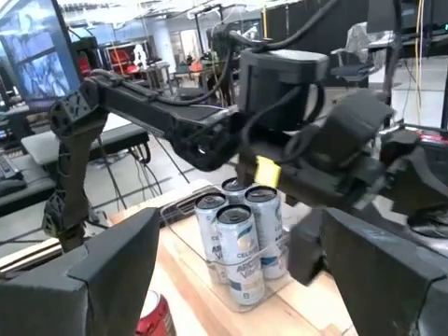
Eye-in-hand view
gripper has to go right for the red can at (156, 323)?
no
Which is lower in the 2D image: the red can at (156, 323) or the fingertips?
the red can at (156, 323)
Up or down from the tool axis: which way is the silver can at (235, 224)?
down
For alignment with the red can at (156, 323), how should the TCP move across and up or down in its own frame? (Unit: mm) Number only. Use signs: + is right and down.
[-77, 239]
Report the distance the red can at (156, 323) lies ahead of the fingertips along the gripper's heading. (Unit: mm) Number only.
174
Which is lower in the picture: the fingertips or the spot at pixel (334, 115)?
the fingertips
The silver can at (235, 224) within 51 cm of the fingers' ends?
yes
